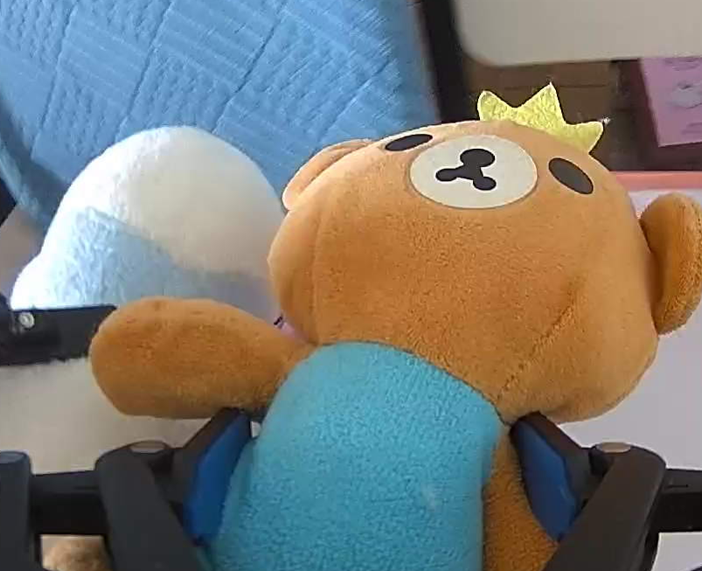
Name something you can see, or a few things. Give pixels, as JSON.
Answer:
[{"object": "white plush", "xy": [156, 211]}, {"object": "brown bear plush", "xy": [477, 265]}]

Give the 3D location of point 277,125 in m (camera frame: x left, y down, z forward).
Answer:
(0.041, -0.089, 0.351)

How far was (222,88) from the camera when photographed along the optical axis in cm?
34.4

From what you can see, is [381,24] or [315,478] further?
[381,24]

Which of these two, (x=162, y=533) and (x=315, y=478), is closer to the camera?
(x=162, y=533)

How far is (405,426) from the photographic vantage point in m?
0.10

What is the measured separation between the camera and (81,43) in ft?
1.13

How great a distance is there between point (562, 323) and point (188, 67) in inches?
11.28

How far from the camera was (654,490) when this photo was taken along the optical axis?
0.255 ft

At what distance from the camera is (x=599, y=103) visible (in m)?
0.78

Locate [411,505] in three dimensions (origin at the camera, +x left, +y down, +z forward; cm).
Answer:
(-0.9, 3.3, 9.2)

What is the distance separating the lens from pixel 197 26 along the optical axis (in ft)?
1.04

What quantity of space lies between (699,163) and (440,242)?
3.196 feet

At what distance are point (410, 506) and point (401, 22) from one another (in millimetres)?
256

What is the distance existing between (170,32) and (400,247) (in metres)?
0.27

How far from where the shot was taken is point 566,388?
0.406 feet

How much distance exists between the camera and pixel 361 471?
0.09 metres

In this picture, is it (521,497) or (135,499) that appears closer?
(135,499)
